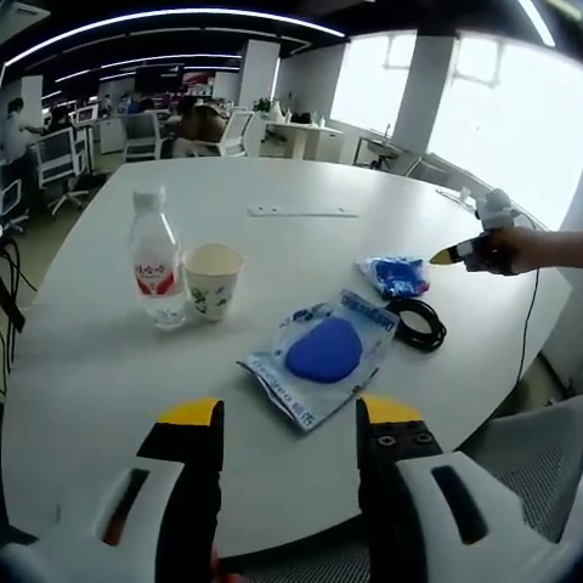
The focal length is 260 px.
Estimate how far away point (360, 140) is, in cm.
291.1
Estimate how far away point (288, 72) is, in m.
4.52
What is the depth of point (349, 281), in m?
0.44
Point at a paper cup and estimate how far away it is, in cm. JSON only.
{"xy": [211, 266], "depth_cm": 31.0}
